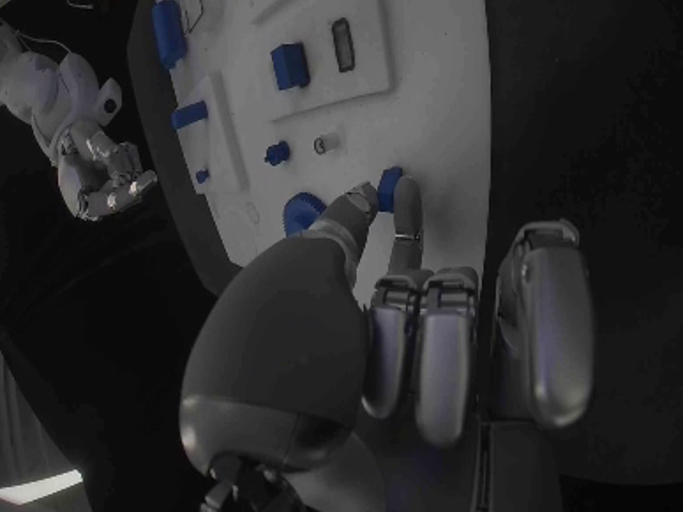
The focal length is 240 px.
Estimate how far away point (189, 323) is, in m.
0.688
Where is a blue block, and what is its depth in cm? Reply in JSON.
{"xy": [290, 64], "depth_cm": 12.9}
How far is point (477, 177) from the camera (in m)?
0.120
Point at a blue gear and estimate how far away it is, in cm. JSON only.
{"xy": [302, 209], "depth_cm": 20.1}
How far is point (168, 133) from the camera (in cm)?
36.7
